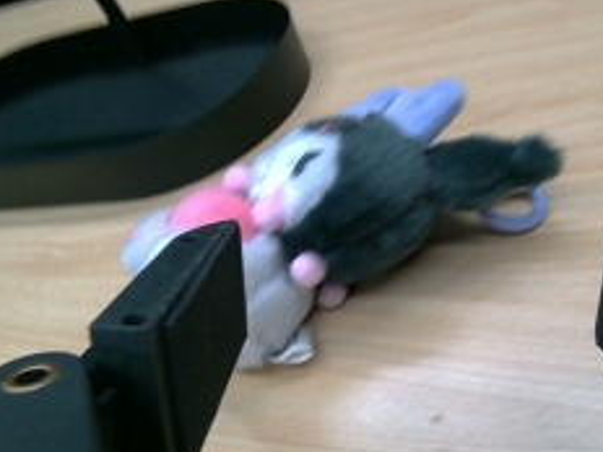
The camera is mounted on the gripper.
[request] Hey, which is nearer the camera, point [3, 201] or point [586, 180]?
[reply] point [586, 180]
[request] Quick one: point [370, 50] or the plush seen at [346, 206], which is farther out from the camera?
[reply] point [370, 50]
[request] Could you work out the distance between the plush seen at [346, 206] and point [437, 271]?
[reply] approx. 1.7 inches
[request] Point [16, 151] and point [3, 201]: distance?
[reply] approx. 2.7 inches
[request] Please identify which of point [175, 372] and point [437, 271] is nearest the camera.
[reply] point [175, 372]
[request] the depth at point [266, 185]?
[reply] approx. 7.0 inches
